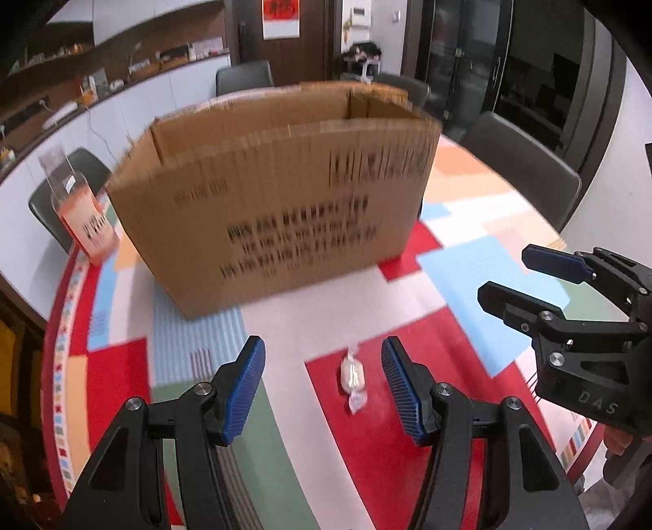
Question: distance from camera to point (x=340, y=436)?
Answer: ~16 cm

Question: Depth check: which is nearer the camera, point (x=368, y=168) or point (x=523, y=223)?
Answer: point (x=368, y=168)

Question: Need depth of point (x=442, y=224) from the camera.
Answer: ~30 cm

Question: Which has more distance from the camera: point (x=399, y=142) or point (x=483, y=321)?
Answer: point (x=483, y=321)

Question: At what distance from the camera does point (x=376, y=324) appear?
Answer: ~22 cm

